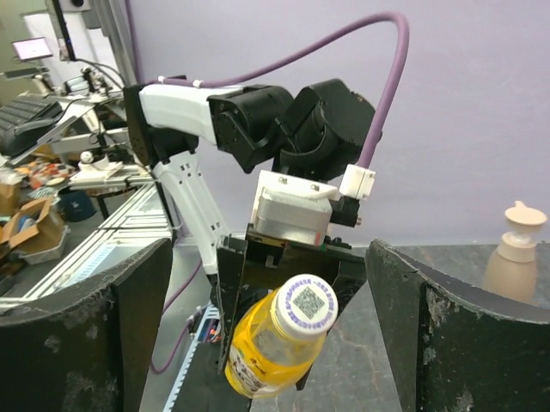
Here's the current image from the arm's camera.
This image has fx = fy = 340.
(1) is the robot hand on the right or left of the white cap at x=306, y=302 in this shot?
Solution: left
(2) Along the camera's axes, how far is it from the white cap at x=306, y=302 to the juice bottle at x=279, y=336 in each of left/right, up/down and forward/back? Use centimetres.
Solution: 1.3 cm left, 1.9 cm down and 0.8 cm forward
